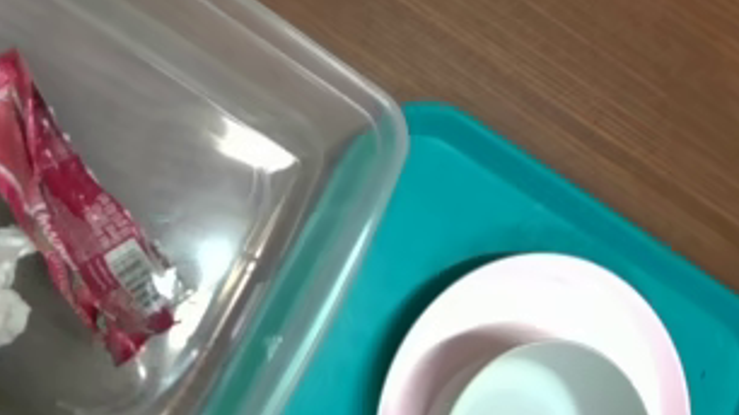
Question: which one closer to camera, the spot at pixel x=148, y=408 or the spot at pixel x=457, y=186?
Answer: spot at pixel x=148, y=408

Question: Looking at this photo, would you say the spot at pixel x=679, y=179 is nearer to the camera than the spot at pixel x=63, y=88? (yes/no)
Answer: no

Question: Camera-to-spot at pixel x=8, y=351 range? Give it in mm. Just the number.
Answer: 333

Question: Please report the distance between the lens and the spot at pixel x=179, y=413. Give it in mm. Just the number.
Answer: 355

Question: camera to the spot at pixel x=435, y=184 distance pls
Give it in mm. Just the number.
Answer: 411

